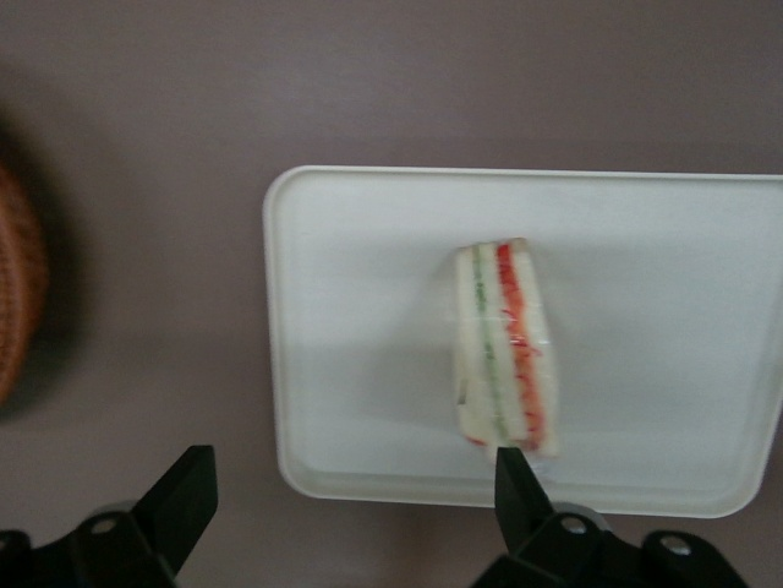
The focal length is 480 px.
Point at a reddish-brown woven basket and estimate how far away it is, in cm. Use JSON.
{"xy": [20, 294], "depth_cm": 30.5}
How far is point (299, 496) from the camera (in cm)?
40.8
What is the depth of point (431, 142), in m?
0.322
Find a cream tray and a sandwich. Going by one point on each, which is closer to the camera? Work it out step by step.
Cream tray: at (367, 366), depth ≈ 37.0 cm
Sandwich: at (507, 348), depth ≈ 29.6 cm
Comparison: 29.6 < 37.0
Closer to the camera: sandwich
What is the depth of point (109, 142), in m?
0.335
